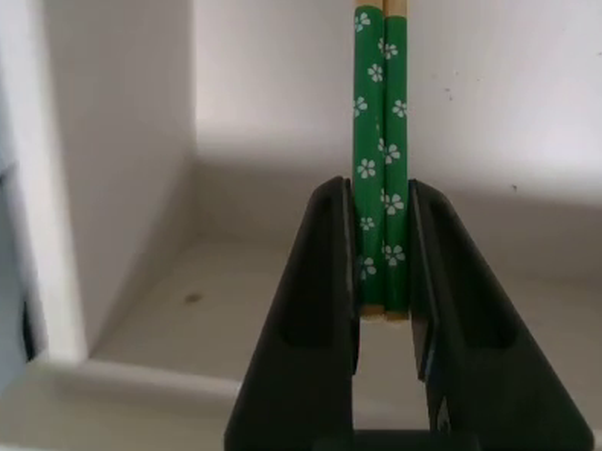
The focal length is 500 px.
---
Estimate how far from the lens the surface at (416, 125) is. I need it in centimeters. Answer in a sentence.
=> The depth is 30.5 cm.
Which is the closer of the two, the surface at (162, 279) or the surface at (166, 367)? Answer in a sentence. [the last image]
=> The surface at (166, 367) is closer to the camera.
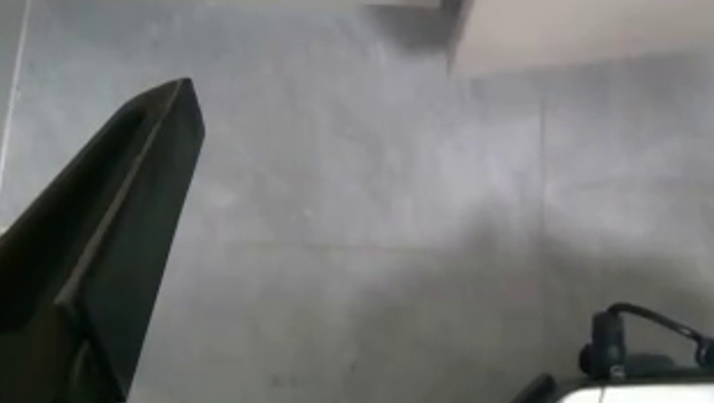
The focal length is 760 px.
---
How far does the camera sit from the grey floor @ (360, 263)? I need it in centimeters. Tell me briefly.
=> 76.0 cm from the camera.
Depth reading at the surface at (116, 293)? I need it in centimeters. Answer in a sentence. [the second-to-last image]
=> It's roughly 25.4 cm from the lens.
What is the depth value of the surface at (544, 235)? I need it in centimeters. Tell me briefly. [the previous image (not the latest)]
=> Around 30.9 cm.
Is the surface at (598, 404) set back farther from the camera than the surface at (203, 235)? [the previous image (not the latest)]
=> no
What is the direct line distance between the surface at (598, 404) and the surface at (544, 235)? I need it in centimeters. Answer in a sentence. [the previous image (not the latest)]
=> I'd say 12.7 cm.
